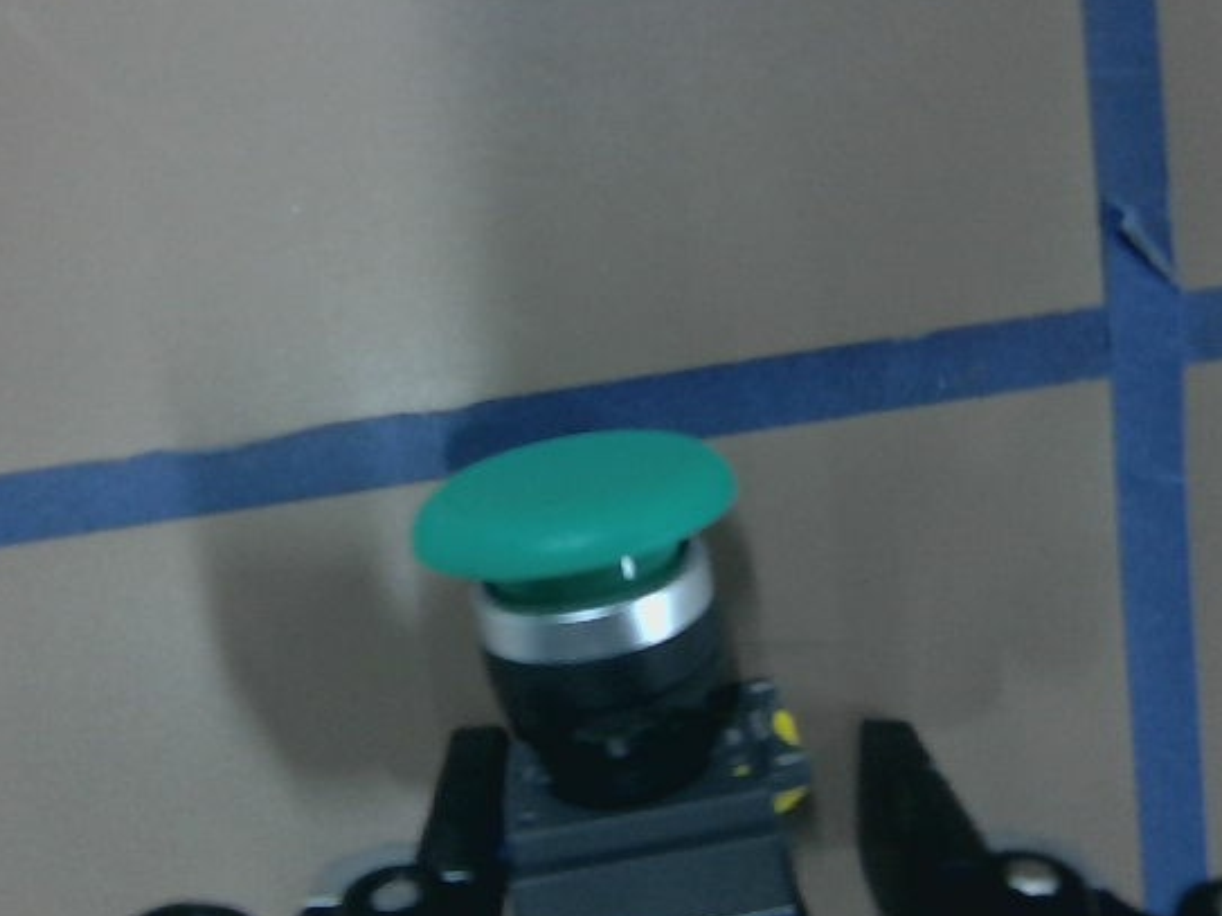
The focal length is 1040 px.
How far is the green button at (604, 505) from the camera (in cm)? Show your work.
Physical span ≈ 3.7 cm
Opposite edges: (422, 558), (730, 470)
Span in pixels = √((730 − 422)² + (558 − 470)²) = 320 px
Distance from the camera = focal length × physical span ÷ span in pixels = 1040 × 3.7 ÷ 320 = 12.0 cm
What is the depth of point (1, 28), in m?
0.135
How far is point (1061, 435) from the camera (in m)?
0.145
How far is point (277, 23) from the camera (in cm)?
13.5
